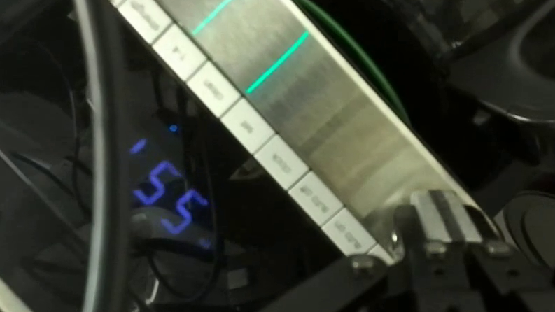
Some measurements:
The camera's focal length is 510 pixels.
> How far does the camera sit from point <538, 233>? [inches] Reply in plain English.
12.4 inches, roughly.
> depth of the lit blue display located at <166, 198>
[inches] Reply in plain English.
6.7 inches or so.
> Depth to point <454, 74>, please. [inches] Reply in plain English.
7.5 inches.
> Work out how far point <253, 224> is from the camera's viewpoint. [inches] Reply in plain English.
Its depth is about 6.7 inches.
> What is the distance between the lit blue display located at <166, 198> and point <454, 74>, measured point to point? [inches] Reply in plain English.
Somewhere around 4.5 inches.
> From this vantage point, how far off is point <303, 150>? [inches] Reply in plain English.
Approximately 6.7 inches.
